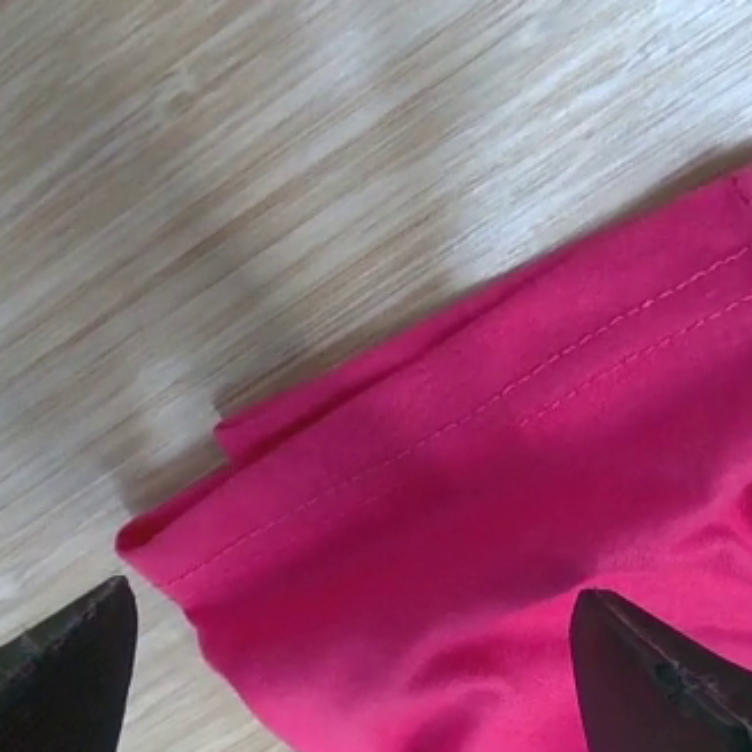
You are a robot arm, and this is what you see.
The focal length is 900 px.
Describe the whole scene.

A bright pink piece of fabric, possibly a garment, lies on a pale surface with a wood-grain pattern. A stitched hem runs along its folded edge, and the cloth is wrinkled toward the bottom right. Two dark gripper fingers, spread apart, show at the bottom corners.

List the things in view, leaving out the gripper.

Pink cloth, wood-grain surface

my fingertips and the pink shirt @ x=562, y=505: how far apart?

Approx. 39 mm.

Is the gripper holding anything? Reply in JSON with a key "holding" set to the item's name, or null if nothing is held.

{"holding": null}

